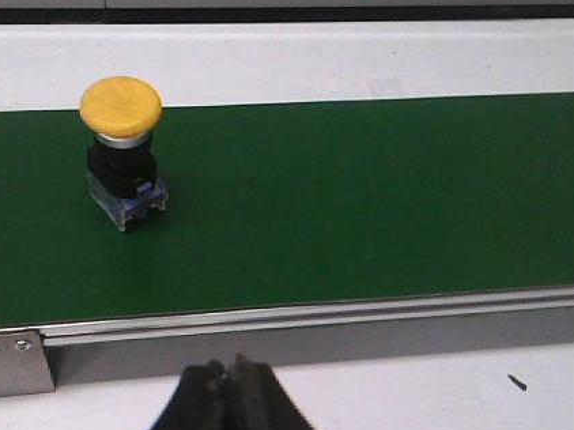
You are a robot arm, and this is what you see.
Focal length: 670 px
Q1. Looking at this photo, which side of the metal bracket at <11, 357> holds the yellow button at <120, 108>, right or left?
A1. right

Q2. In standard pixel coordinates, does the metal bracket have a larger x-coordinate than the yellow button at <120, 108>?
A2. no

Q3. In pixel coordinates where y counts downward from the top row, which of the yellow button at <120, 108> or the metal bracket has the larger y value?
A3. the metal bracket

